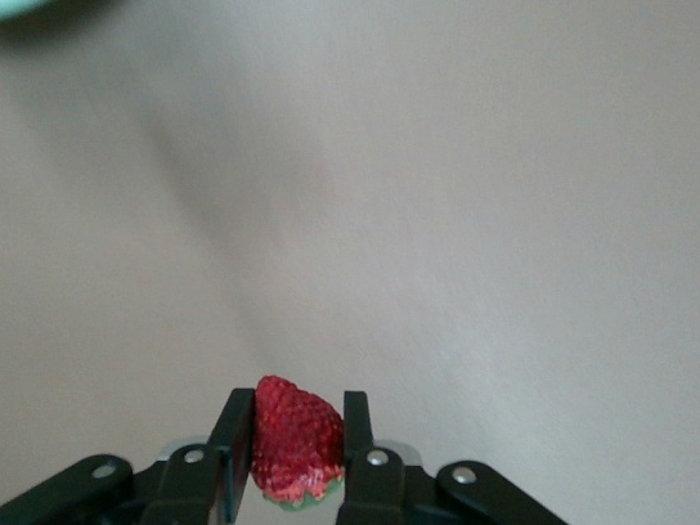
What's the distance to pixel [206, 200] from the camera position (centimetres)? No need to be exact. 27 centimetres
Find the depth of pixel [416, 95]. In centimetres, please. No need to be exact. 27 centimetres
What depth does the camera see pixel [631, 48] at (centimetres)? No need to be exact. 27 centimetres
which one is more distant pixel [277, 10] or pixel [656, 488] Pixel [656, 488]
Camera-to-pixel [377, 303] range (centimetres)? No need to be exact. 29 centimetres
What depth would a depth sensor at the camera report for pixel [254, 121] (centimetres)? No need to be exact. 26 centimetres
